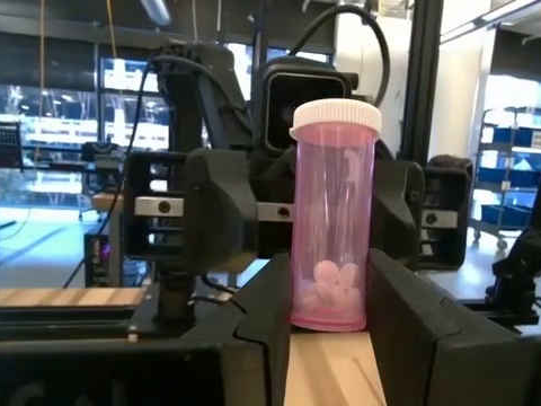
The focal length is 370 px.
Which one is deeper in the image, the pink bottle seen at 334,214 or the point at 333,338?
point at 333,338
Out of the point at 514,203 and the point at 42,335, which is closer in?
point at 42,335
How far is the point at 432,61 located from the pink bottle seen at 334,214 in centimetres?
54.7
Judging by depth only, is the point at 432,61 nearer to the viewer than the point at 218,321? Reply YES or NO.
NO.
